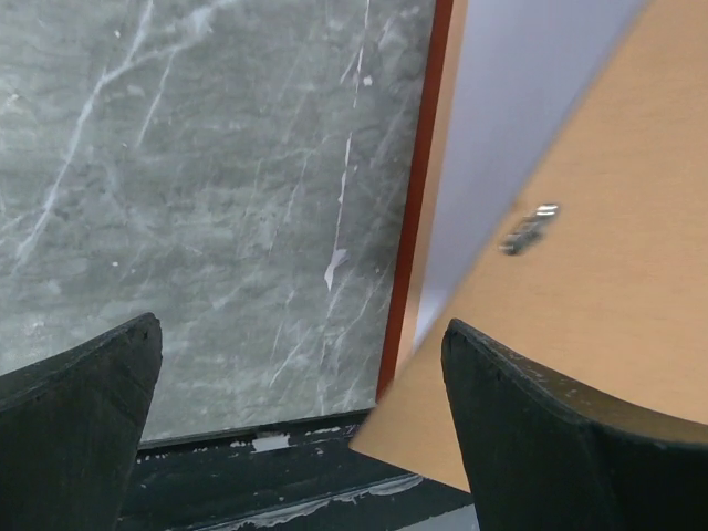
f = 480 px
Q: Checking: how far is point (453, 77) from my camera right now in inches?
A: 14
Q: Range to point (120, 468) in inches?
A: 4
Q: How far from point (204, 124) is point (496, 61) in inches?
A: 10
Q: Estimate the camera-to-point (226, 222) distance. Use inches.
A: 12
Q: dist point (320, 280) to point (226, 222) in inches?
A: 3
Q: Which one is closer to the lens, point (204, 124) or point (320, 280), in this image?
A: point (204, 124)
